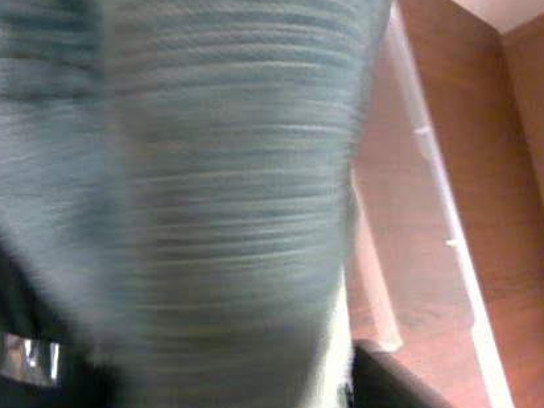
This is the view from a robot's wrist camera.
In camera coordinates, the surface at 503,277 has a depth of 54.0 centimetres.
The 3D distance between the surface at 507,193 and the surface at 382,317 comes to 35.4 centimetres.
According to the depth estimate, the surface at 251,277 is 8.4 centimetres from the camera.
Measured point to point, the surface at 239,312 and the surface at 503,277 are 54.4 centimetres apart.
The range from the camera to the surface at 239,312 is 8.4 centimetres.
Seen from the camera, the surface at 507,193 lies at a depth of 61.1 centimetres.
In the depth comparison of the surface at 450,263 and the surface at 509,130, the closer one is the surface at 450,263.
